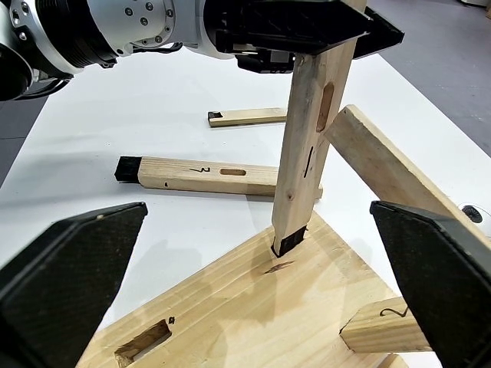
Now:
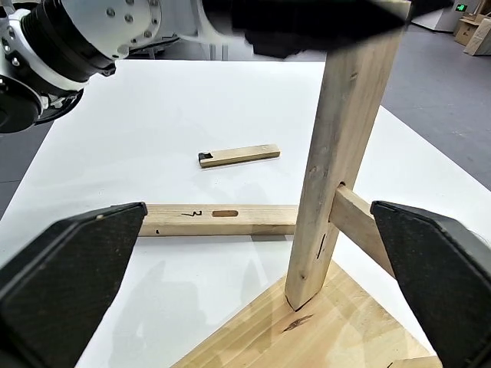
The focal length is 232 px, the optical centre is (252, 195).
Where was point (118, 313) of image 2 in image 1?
hidden
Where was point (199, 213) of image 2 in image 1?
[208, 170]
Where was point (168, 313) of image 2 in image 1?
[174, 260]
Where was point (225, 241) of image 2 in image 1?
[232, 199]
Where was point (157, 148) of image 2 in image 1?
[166, 103]
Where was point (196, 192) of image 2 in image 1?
[205, 151]
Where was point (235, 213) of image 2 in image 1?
[243, 172]
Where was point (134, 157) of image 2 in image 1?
[143, 111]
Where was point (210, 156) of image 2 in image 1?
[220, 115]
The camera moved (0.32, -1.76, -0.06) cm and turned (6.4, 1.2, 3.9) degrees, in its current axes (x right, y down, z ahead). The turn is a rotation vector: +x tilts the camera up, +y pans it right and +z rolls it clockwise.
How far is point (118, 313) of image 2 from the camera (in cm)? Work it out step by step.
In image 1: hidden, so can't triangulate
Depth by eye ≈ 22.1 cm
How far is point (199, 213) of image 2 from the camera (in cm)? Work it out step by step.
In image 1: (208, 170)
Lens distortion: small
Corrected for the turn = (208, 170) rotated by (-6.4, -1.2, -3.9) degrees = (202, 199)
Parallax in y = 199 - 213 = -14 px
Pixels from centre = 199 - 195 = 4 px
Depth = (focal length × move down - pixels from centre × move ahead) / parallax = (232 × (-1.76) - 4 × (-0.06)) / (-14) = (-408.32 - (-0.24)) / (-14) = -408.08 / (-14) = 29.1 cm
